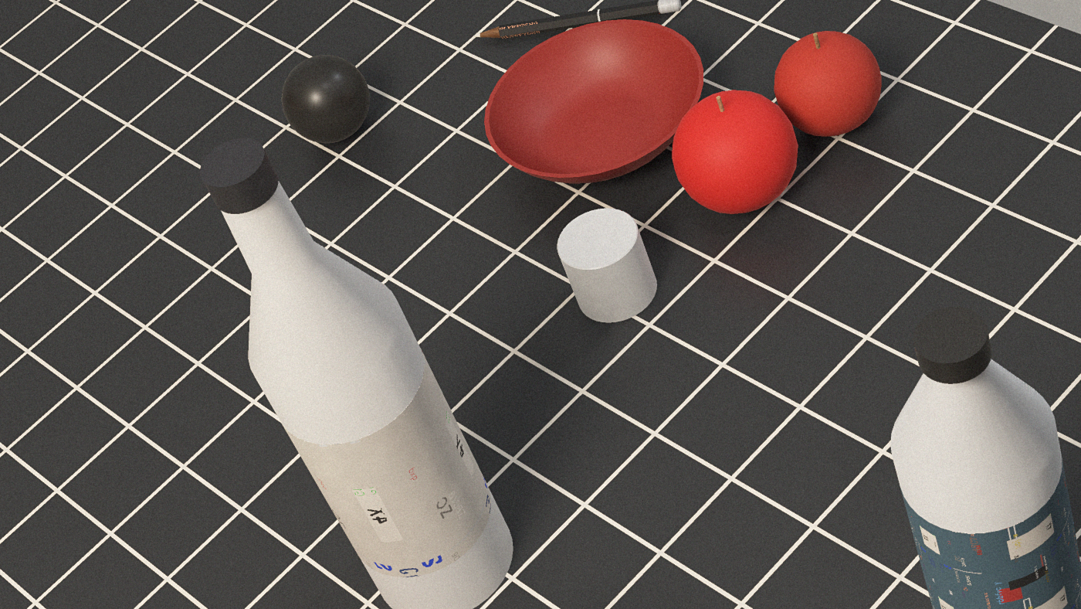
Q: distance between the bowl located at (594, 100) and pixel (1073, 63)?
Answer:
0.29 meters
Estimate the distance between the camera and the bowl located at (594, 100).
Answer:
1.36 meters
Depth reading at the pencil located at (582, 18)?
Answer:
1.42 meters
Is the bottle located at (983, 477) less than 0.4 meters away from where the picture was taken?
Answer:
Nope
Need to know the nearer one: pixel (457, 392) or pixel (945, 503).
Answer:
Pixel (945, 503)
